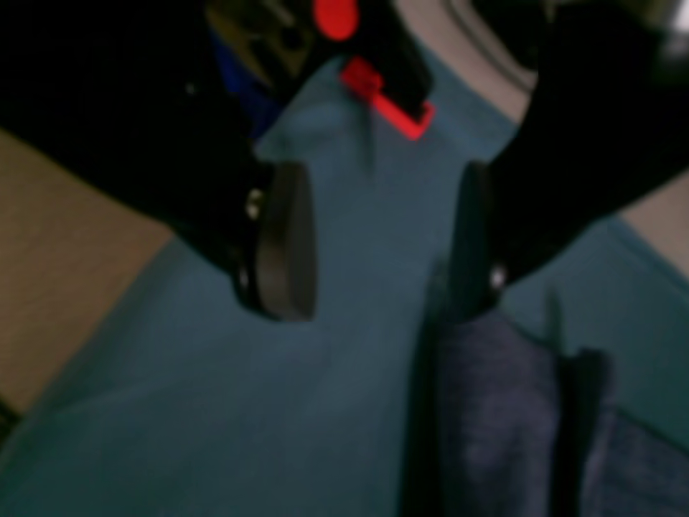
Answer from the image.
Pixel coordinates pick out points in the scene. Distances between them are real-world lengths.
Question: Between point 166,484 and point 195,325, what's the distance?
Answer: 0.045 meters

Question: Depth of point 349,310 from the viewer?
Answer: 0.160 meters

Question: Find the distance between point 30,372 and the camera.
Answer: 0.695 meters

